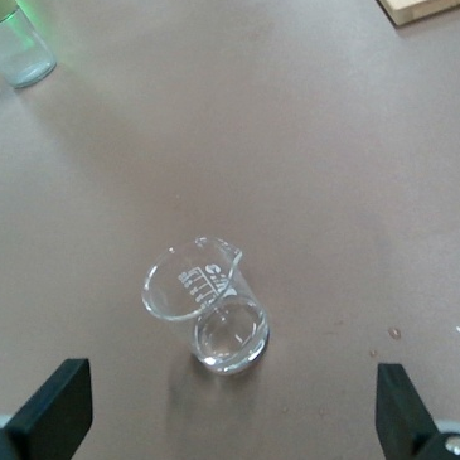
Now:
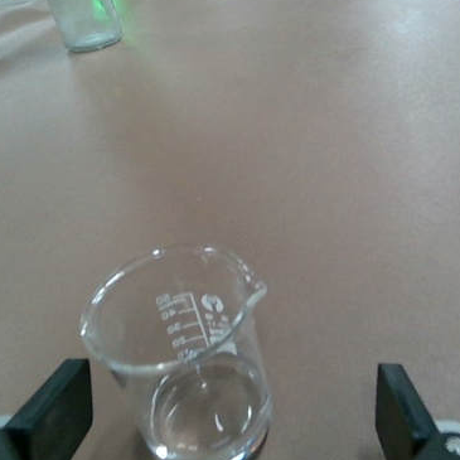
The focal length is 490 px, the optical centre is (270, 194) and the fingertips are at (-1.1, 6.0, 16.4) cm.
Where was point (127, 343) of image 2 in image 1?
[171, 305]
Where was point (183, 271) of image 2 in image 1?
[190, 256]
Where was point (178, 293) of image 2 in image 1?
[190, 269]
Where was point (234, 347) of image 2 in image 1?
[234, 290]
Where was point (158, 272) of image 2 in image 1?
[175, 261]
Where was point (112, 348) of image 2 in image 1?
[164, 310]
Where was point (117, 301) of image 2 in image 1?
[159, 283]
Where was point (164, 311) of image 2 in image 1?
[185, 282]
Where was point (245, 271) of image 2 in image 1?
[226, 245]
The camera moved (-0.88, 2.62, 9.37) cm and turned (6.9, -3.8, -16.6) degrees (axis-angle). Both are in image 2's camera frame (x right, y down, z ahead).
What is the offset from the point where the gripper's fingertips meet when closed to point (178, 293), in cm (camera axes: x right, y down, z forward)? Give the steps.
In image 1: (190, 269)
Lens distortion: small
Corrected for the turn = (190, 269) rotated by (-6.9, 3.8, 16.6) degrees = (194, 307)
Disparity in x = 194 − 178 = 16 px
Pixels from centre = 194 − 270 = -76 px
Depth = (focal length × move right − pixels from centre × move ahead) / disparity = (490 × (-0.88) − (-76) × 9.37) / 16 = (-431.2 − (-712.12)) / 16 = 280.92 / 16 = 17.6 cm
Right of the camera = (x − centre x) × depth / focal length = (178 − 270) × 17.6 / 490 = -3.3 cm
Down from the camera = (y − centre y) × depth / focal length = (293 − 194) × 17.6 / 490 = 3.6 cm
Offset = (right, down, depth) − fingertips = (-3.3, 3.6, 17.6) − (-1.1, 6.0, 16.4) = (-2.2, -2.4, 1.2) cm
If I closed now, would that point be between the fingertips? no
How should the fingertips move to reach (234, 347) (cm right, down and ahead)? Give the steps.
In image 1: (234, 290)
Lens distortion: small
Corrected for the turn = (234, 290) rotated by (-6.9, 3.8, 16.6) degrees = (230, 342)
Disparity in y = 342 − 347 = -5 px, too small to triangulate
Depth by eye ≈ 18.8 cm
Right of the camera = (x − centre x) × depth / focal length = (234 − 270) × 18.8 / 490 = -1.4 cm
Down from the camera = (y − centre y) × depth / focal length = (347 − 194) × 18.8 / 490 = 5.9 cm
Offset = (right, down, depth) − fingertips = (-1.4, 5.9, 18.8) − (-1.1, 6.0, 16.4) = (-0.3, -0.1, 2.4) cm
If I closed now, would that point be between the fingertips? no
